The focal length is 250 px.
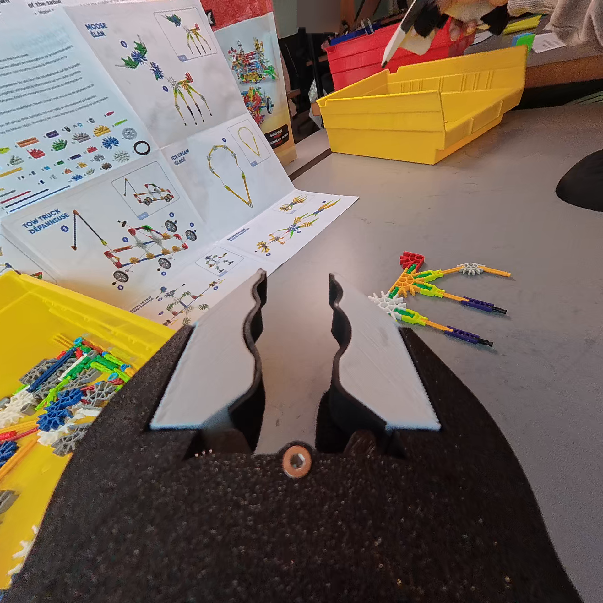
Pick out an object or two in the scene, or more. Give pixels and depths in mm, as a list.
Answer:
- toy box (258, 81): 493 mm
- folded instruction sheet (130, 147): 320 mm

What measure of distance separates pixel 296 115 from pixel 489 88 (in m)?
4.484

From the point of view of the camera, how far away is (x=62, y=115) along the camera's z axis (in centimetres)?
28.2

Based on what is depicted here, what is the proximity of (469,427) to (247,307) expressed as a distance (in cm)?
8.2

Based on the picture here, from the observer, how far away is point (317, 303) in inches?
10.52

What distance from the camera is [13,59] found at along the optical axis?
0.259m

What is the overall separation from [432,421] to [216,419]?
0.055m

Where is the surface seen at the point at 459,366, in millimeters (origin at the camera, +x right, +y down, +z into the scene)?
(116, 48, 186)

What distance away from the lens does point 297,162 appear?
0.605m

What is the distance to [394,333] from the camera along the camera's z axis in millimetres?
92

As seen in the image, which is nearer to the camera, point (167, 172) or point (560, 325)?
point (560, 325)

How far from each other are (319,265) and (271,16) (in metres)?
0.473

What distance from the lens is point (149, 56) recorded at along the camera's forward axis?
0.325 metres

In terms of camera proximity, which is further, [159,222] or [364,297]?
[159,222]

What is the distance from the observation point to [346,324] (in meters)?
0.098

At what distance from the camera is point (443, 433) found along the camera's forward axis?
0.062 meters

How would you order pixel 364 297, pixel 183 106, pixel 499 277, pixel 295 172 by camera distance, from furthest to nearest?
pixel 295 172 → pixel 183 106 → pixel 499 277 → pixel 364 297

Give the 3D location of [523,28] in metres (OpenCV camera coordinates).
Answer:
(0.642, -0.791, 0.733)
